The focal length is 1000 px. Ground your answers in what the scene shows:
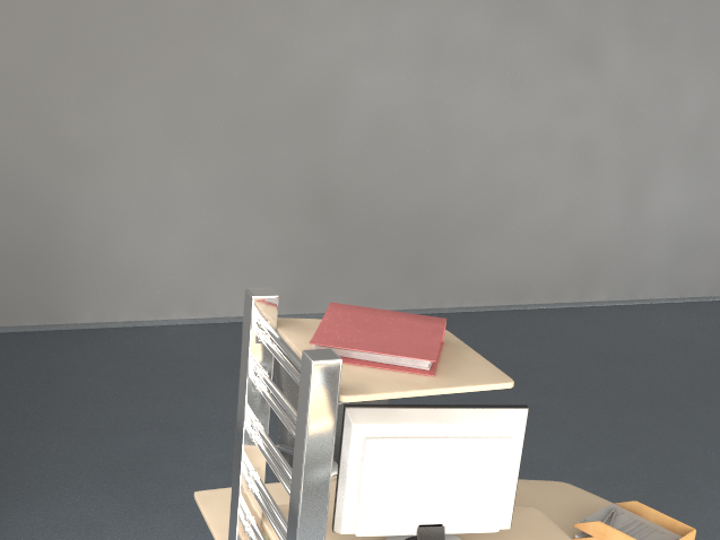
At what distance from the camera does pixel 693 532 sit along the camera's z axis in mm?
3102

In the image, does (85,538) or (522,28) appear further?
(522,28)

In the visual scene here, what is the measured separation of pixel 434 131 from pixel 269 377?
4.88 m

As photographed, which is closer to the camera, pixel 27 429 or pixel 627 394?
pixel 27 429

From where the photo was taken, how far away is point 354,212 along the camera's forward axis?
7.29 m

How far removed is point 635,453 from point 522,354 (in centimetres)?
156

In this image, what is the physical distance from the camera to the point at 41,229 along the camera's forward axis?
6500 mm

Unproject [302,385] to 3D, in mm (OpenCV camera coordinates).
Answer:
(-132, 267, 2333)

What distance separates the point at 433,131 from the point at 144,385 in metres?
2.82

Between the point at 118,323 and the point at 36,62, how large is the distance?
5.77 ft

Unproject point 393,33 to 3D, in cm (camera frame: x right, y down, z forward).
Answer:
(24, -165, 699)

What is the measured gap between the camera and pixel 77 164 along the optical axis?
646 cm

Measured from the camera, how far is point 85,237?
6.62 meters

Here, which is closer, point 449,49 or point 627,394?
point 627,394

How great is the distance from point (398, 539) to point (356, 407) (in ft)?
1.43

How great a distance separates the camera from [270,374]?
9.07 feet

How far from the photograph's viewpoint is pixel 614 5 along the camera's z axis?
7598 mm

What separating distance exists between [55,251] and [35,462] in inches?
77.1

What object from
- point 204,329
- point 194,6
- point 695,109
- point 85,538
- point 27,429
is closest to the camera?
point 85,538

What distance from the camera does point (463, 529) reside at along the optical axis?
9.15ft

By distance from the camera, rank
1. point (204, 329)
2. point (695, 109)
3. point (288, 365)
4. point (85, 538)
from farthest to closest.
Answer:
point (695, 109) → point (204, 329) → point (85, 538) → point (288, 365)

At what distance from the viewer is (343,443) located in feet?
8.84

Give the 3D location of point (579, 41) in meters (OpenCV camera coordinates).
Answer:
(1.68, -1.76, 7.58)
